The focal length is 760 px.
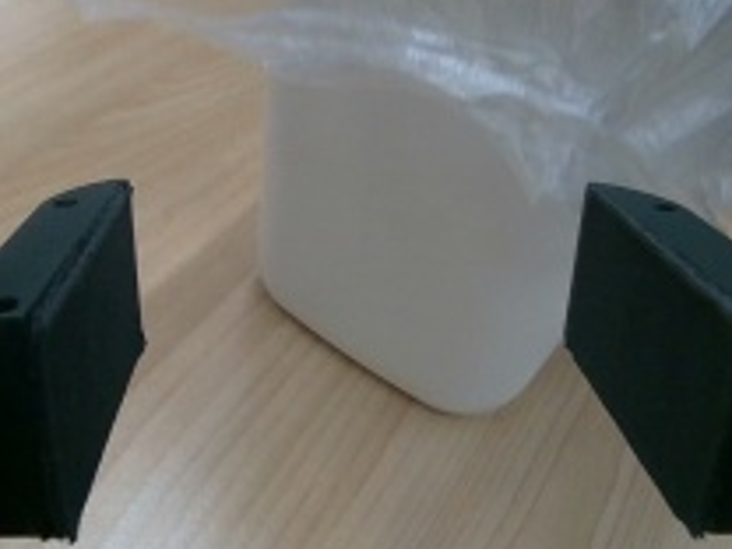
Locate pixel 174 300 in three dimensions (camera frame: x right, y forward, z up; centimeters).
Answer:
(-6.7, 26.1, -0.9)

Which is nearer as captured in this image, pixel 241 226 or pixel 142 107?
pixel 241 226

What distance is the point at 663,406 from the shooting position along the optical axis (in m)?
0.09

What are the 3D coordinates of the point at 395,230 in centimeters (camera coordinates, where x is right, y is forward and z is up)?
(0.8, 20.9, 1.2)

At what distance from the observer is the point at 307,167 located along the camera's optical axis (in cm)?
21.3

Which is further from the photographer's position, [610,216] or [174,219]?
[174,219]

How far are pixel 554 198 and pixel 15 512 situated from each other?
132mm

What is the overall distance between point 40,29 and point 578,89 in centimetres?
30.0

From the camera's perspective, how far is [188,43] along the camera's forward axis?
14.58 inches

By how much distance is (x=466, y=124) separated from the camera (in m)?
0.18

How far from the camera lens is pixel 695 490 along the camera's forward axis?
0.09 meters

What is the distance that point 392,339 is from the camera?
0.778 feet

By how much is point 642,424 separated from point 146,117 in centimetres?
27.9

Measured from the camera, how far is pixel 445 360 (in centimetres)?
23.0

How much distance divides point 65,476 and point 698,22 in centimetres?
12.6

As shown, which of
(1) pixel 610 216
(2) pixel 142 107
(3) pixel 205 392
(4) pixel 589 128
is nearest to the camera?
(1) pixel 610 216

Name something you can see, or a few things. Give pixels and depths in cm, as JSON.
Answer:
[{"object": "bin", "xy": [413, 230], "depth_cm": 20.5}]

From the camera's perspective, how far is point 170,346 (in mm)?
248
